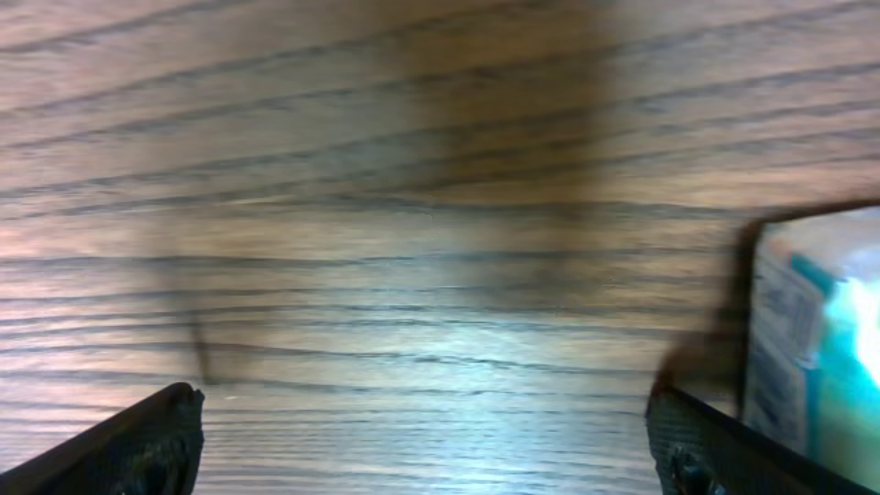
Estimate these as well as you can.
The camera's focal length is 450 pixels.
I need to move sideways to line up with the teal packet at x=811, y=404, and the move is 6.0 centimeters to the right.
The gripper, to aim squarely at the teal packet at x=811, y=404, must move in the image up.
